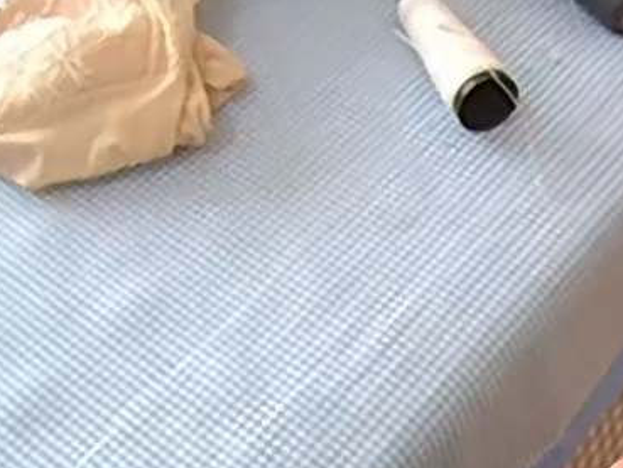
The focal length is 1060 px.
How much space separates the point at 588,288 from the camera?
55.4 cm

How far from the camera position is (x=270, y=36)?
0.676 meters

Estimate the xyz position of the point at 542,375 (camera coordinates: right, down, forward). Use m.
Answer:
(0.122, 0.074, 0.548)

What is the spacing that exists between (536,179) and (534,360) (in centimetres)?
10.1

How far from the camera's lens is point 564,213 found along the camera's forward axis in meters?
0.558

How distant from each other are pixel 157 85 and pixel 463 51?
16.7cm

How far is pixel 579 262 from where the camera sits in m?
0.547

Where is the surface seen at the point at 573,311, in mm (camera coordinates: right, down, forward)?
(138, 41, 551)

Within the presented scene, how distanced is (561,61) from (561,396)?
194 millimetres

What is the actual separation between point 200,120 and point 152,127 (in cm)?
2.6

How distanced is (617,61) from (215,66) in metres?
0.230

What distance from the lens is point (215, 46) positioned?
622 mm

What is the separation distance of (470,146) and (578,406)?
160 mm

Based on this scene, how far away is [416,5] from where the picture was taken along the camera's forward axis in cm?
62.6

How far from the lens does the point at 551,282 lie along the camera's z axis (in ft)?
1.774

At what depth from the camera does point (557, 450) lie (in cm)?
58.7

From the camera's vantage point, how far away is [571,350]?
0.568m

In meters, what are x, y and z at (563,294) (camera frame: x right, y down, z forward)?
(0.130, 0.031, 0.539)
